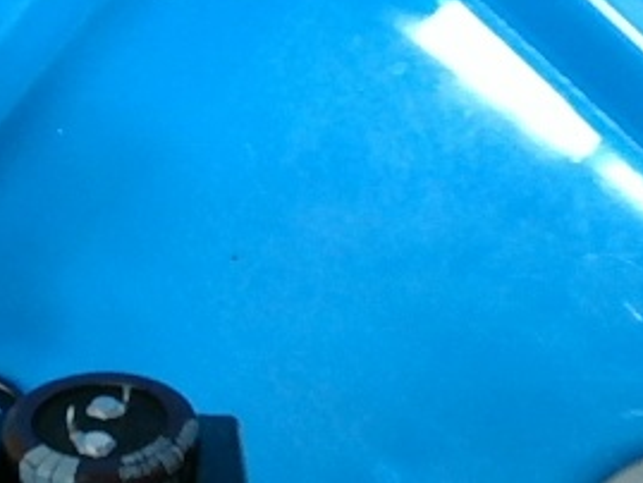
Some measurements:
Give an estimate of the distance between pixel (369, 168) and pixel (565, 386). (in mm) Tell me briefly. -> Somewhere around 81 mm.
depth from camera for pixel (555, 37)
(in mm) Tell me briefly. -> Somewhere near 224 mm.
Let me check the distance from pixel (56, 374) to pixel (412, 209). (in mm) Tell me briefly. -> Roughly 103 mm.
